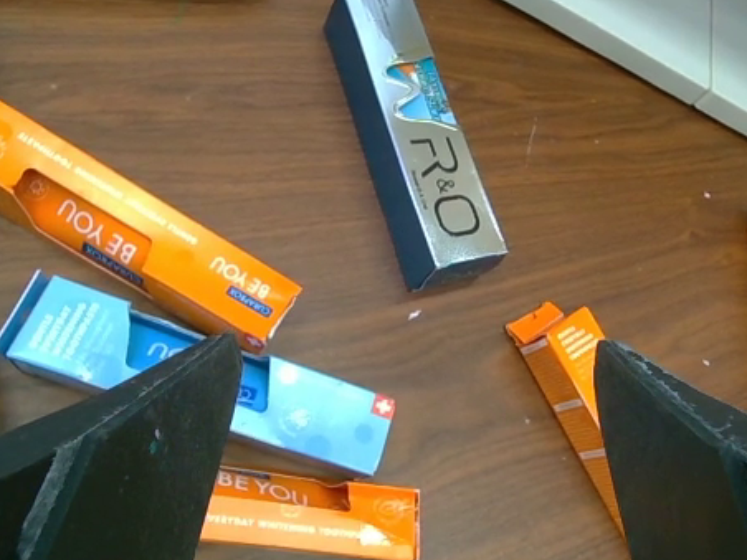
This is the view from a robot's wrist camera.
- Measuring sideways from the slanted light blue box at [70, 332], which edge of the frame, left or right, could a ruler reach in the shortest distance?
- left
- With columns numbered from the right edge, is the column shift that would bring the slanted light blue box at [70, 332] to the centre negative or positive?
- negative
